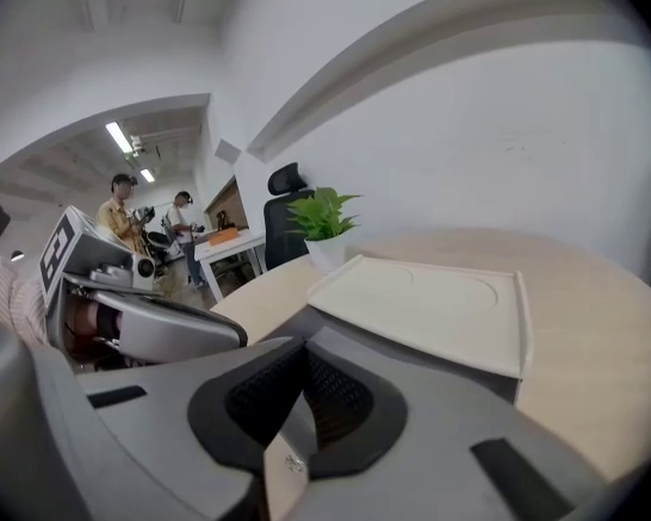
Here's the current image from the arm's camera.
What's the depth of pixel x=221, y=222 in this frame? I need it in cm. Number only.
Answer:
343.3
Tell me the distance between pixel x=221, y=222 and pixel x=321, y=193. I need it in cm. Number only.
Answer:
381.9
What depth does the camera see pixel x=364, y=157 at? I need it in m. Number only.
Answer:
0.761
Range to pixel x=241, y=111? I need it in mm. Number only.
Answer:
1117
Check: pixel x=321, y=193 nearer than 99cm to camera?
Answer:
Yes.
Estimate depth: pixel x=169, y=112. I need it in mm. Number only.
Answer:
1791
